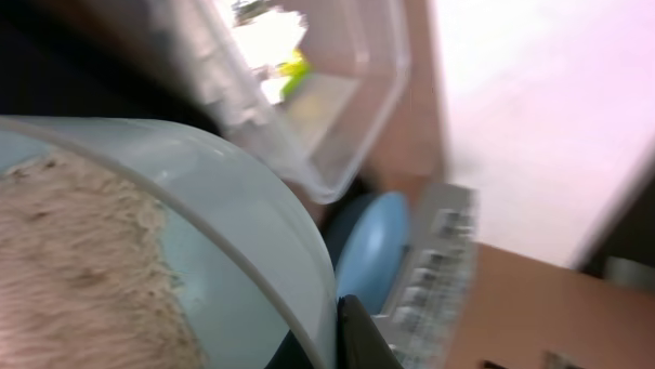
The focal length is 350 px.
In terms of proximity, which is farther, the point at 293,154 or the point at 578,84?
the point at 578,84

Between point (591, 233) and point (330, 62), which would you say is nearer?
point (330, 62)

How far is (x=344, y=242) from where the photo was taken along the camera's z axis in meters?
0.38

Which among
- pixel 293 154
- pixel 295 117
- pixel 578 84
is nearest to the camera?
pixel 293 154

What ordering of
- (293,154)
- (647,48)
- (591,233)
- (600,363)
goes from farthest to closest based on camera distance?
(600,363) → (591,233) → (647,48) → (293,154)

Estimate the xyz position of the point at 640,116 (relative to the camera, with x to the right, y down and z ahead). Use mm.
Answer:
(489, -107, 542)

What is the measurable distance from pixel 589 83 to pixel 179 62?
23.27 inches

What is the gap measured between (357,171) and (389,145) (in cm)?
9.8

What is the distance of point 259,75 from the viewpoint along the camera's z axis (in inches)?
8.85

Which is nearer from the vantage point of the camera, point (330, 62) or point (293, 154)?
point (293, 154)

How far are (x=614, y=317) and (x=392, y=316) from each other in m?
0.86

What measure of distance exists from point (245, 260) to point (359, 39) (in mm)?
235

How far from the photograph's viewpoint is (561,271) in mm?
1123

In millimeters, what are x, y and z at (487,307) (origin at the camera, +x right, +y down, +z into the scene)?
(512, 395, 1111)

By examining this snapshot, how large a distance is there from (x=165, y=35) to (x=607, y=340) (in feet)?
4.33

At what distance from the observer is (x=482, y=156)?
79.8cm

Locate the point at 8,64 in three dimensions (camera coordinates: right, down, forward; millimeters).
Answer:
(-138, -52, 152)

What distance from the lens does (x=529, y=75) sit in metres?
0.56

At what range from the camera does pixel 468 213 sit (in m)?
0.74

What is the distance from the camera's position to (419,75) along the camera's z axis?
1.861 ft

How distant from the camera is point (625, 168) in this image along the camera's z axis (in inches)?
25.37

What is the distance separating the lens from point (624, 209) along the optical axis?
74.6 cm

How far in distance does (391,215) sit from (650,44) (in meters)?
0.40
